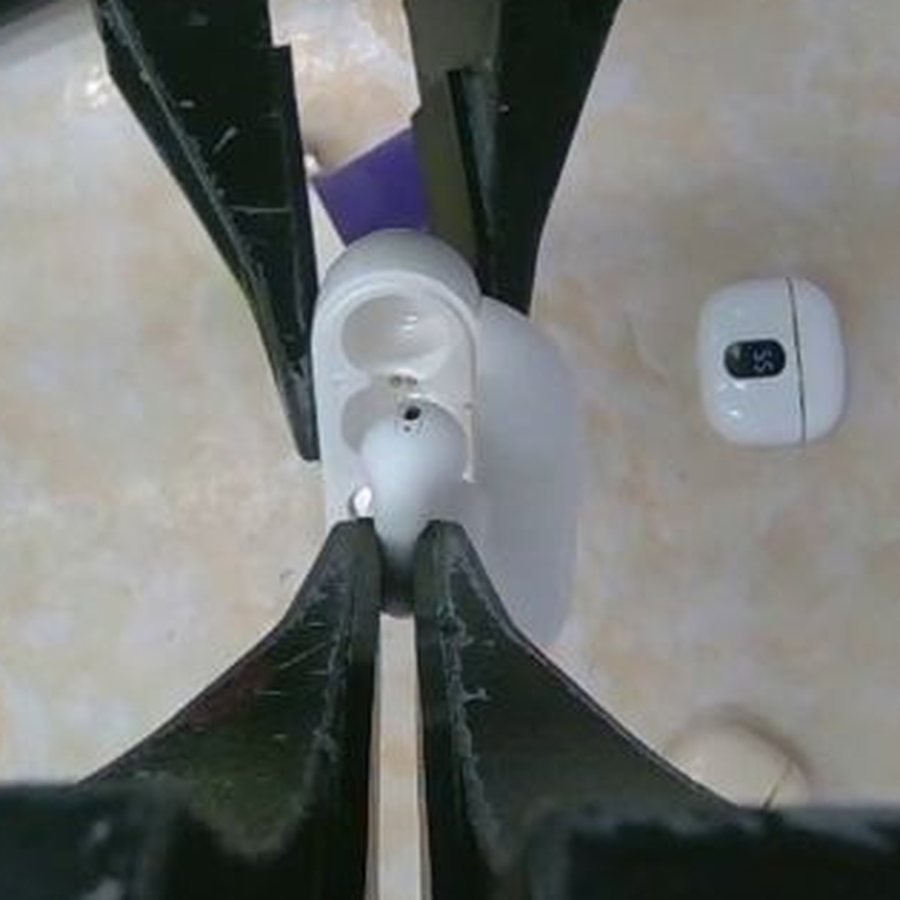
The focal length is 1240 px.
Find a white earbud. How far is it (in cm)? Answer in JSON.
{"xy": [418, 452], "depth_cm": 13.8}
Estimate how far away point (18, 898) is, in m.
0.033
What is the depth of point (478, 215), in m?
0.180
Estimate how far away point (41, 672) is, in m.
0.435
